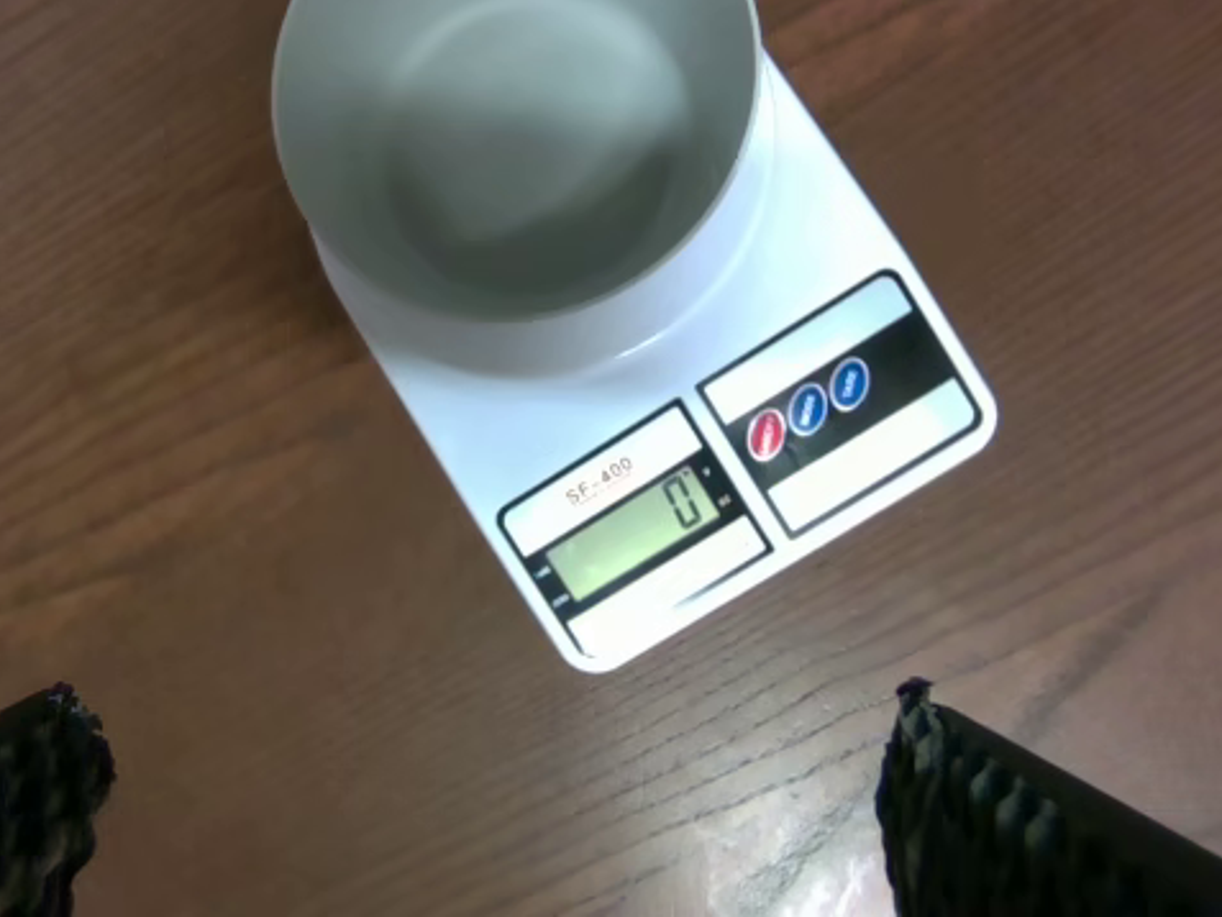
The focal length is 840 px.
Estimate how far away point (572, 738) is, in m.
0.275
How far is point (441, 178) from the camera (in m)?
0.247
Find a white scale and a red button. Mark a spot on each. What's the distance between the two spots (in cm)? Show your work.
White scale: pixel (677, 429), depth ≈ 25.4 cm
Red button: pixel (767, 429), depth ≈ 25.2 cm
Gap in the image plane ≈ 2.7 cm
Depth gap = 25.4 - 25.2 = 0.2 cm
Distance = √(gap in the image plane² + depth gap²) = √(2.7² + 0.2²) = 2.7 cm
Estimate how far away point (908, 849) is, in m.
0.094
